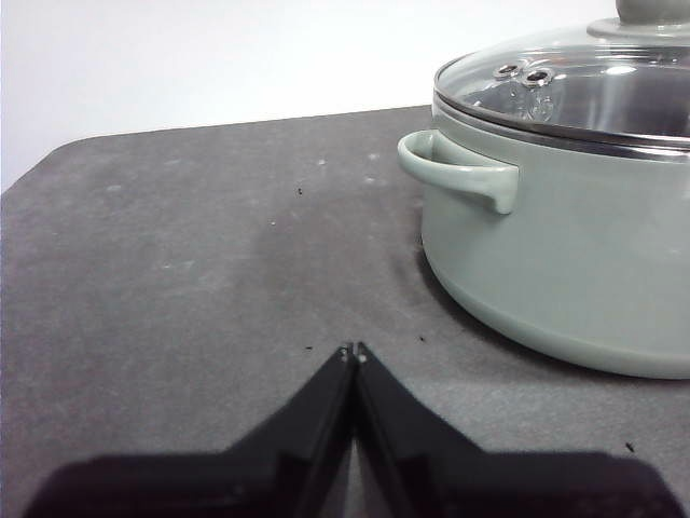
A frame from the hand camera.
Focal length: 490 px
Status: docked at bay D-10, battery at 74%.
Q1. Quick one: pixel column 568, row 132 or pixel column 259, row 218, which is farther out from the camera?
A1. pixel column 259, row 218

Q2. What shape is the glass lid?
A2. The glass lid is round and slightly domed.

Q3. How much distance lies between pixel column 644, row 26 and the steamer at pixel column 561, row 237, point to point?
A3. 0.134 meters

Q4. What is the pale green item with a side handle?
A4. Pot

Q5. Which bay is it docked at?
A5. It is docked at bay D-10.

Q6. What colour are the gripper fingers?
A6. Black

